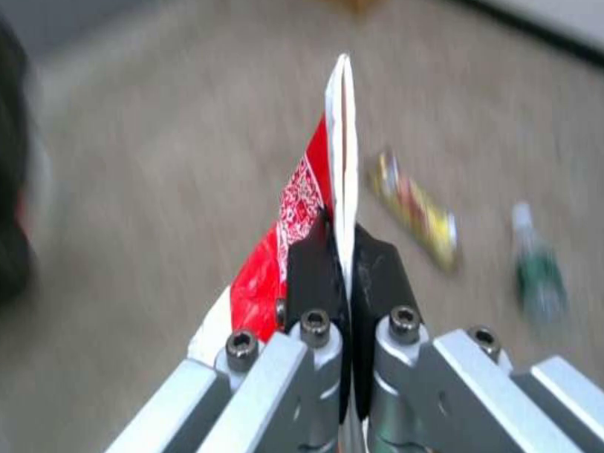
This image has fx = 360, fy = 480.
**Please determine how far apart the point at [105, 87] and the point at [197, 6] are. Report lengths in inches. Use a full sentence.**
The straight-line distance between the point at [105, 87] and the point at [197, 6] is 12.9 inches.

**Measure how far the point at [148, 32] and the point at [63, 425] are from each other. Report lengths in inches. Use a full sentence.**
From the point at [148, 32] to the point at [63, 425] it is 26.6 inches.

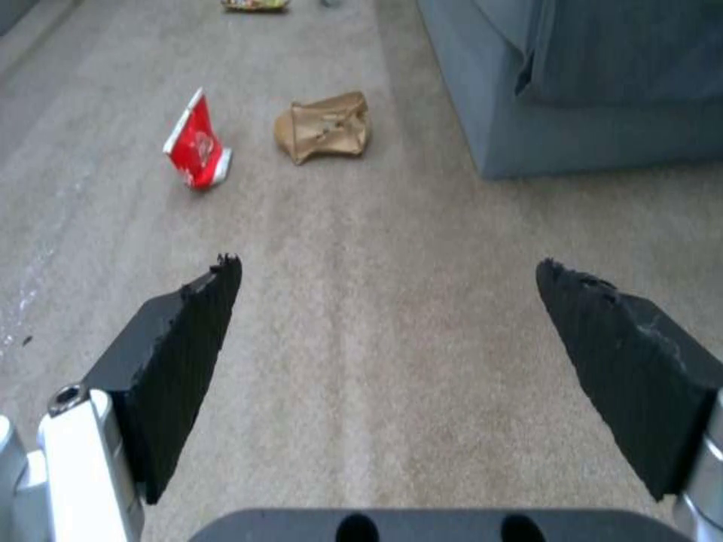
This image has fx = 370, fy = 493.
**Please determine how far apart the point at [264, 141] and the point at [462, 473] are. Report lengths in inches. Use a full sentence.**
The straight-line distance between the point at [264, 141] and the point at [462, 473] is 22.4 inches.

**Measure how far the point at [223, 473] and the point at [593, 74] are from each other. Report lengths in inches. Use a full sentence.**
From the point at [223, 473] to the point at [593, 74] it is 21.3 inches.

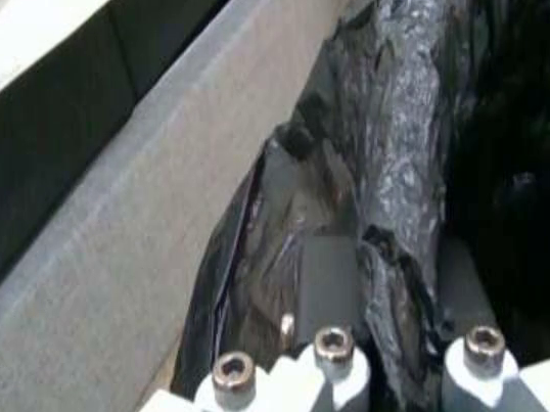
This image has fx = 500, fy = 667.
**Please determine how far apart the point at [264, 225] and the point at [386, 131] are. Report lengths in inches. Use a full sentence.**
The straight-line distance between the point at [264, 225] and the point at [386, 131] is 1.8 inches.

**Measure how far the point at [358, 269] and the point at [448, 14] are from each other. Report lengths in inches. Use a full sentence.**
From the point at [358, 269] to the point at [448, 14] it is 2.3 inches.

